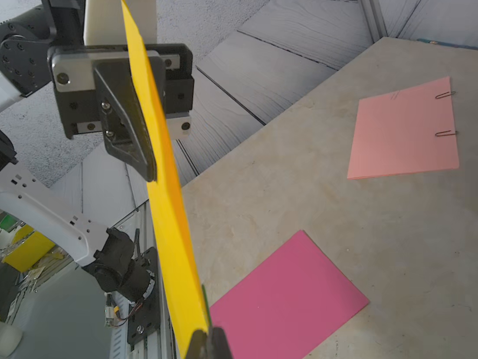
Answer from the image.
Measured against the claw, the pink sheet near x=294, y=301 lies right.
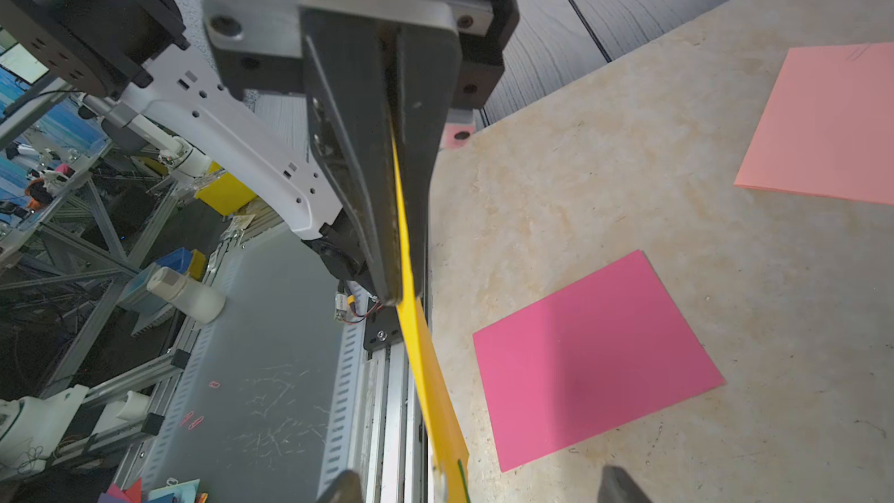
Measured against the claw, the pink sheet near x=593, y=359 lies right.
